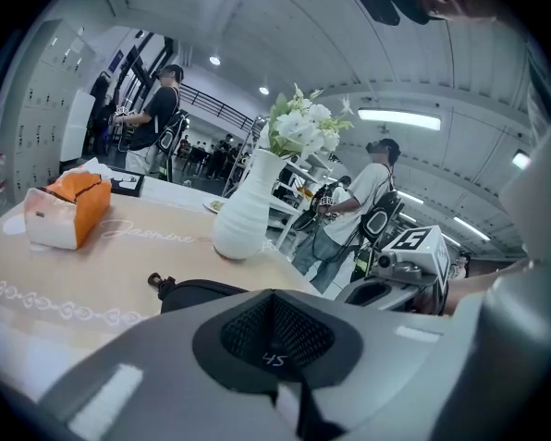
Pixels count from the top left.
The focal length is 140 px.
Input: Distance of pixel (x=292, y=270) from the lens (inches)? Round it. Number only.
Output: 13
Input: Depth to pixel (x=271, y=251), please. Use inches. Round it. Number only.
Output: 14
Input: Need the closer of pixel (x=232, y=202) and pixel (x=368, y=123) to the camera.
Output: pixel (x=232, y=202)
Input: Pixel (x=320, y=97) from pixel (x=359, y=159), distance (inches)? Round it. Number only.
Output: 91
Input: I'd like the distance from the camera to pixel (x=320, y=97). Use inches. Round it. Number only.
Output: 78
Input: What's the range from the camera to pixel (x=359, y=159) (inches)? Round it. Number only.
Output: 140
